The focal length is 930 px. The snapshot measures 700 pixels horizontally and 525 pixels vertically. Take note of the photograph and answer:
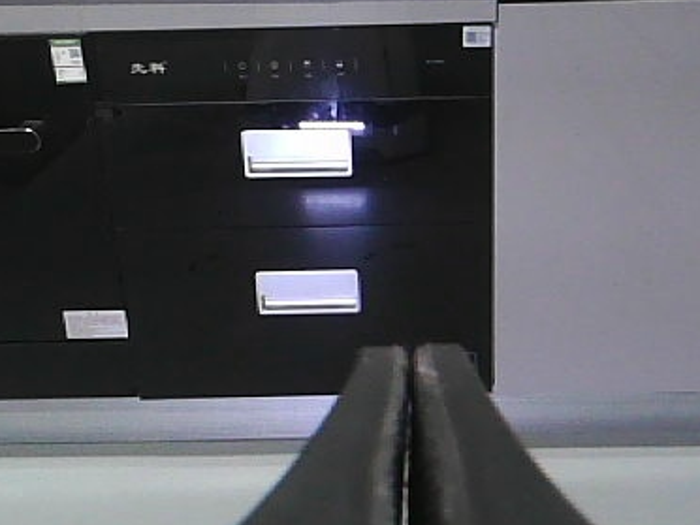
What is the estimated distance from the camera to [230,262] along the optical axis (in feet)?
4.860

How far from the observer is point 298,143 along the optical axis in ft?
4.531

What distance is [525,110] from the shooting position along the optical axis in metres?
1.323

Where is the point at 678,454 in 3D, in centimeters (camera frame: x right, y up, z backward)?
(54.2, -31.6, -154.8)

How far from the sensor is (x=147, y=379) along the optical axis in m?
1.597

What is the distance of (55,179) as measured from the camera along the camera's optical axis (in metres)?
1.433

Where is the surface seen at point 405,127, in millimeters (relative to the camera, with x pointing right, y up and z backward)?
(81, 198, -1355)

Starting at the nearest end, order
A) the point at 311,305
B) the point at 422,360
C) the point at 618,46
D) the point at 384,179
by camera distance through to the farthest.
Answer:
1. the point at 422,360
2. the point at 618,46
3. the point at 384,179
4. the point at 311,305

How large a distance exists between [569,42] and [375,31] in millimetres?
272

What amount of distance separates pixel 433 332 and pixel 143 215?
489 millimetres

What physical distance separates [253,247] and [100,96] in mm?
317

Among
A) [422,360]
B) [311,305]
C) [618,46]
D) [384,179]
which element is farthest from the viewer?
[311,305]

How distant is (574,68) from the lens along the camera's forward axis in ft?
4.228

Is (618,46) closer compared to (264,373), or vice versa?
(618,46)

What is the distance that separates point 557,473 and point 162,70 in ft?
2.894

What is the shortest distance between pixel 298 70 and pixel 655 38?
506mm

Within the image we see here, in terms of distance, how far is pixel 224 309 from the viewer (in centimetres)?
152.2

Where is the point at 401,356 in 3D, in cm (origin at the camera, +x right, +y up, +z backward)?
(0.6, -1.1, -11.6)

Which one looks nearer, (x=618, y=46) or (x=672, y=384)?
(x=618, y=46)

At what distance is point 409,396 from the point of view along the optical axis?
10.3 cm

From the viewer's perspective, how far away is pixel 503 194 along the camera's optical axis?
4.559 feet

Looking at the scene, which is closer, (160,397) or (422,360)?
(422,360)

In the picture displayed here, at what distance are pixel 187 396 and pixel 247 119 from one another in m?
0.507
